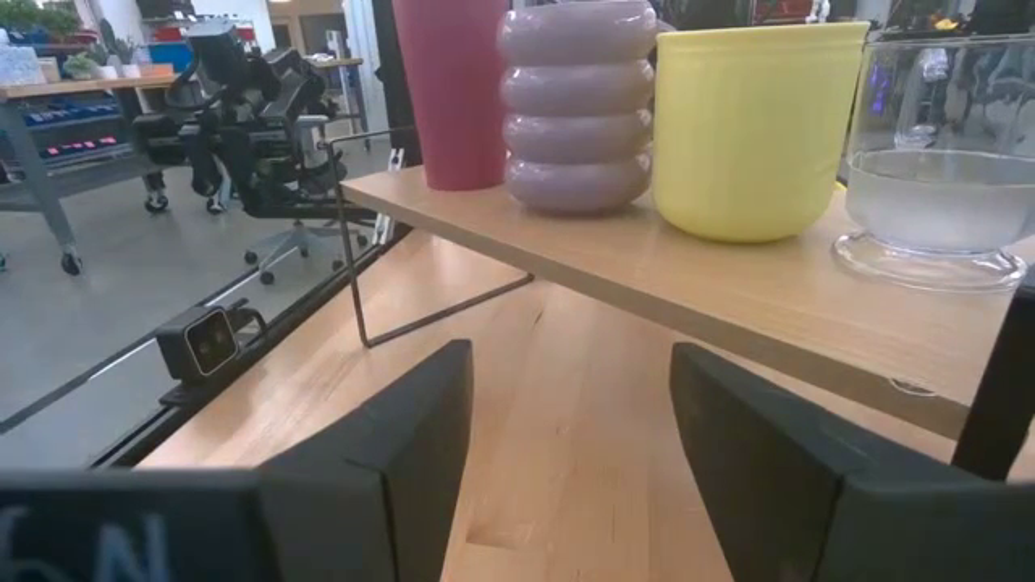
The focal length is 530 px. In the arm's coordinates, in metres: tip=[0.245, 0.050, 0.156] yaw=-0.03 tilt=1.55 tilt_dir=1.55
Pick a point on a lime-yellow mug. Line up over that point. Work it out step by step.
Lime-yellow mug: at (756, 83)
Spot straight below the gripper: below the image
Error right in the image ≈ 0.084 m
Error up in the image ≈ 0.125 m
Image right, in the arm's axes = (cos(yaw), sin(yaw)) = (cos(-0.03), sin(-0.03)) = (1.000, -0.030)
Image up, in the arm's axes = (-sin(yaw), cos(yaw)) = (0.030, 1.000)
Move = error right × image right + error up × image up = 0.084 × (1.000, -0.030) + 0.125 × (0.030, 1.000) = (0.088, 0.122) m
New position = tip + move = (0.245, 0.050) + (0.088, 0.122) = (0.333, 0.172) m
Length of the move = √(0.088² + 0.122²) = 0.150 m
Lined up before the move (within 0.02 m)? 0.150 ≥ 0.02, so no
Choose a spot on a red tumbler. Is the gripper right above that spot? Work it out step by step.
Red tumbler: at (447, 26)
Spot straight below the gripper: below the image
Error right in the image ≈ -0.048 m
Error up in the image ≈ 0.249 m
Image right, in the arm's axes = (cos(yaw), sin(yaw)) = (cos(-0.03), sin(-0.03)) = (1.000, -0.030)
Image up, in the arm's axes = (-sin(yaw), cos(yaw)) = (0.030, 1.000)
Move = error right × image right + error up × image up = -0.048 × (1.000, -0.030) + 0.249 × (0.030, 1.000) = (-0.041, 0.250) m
New position = tip + move = (0.245, 0.050) + (-0.041, 0.250) = (0.204, 0.300) m
Length of the move = √((-0.041)² + 0.250²) = 0.253 m
Lined up (within 0.02 m)? 0.253 ≥ 0.02, so no
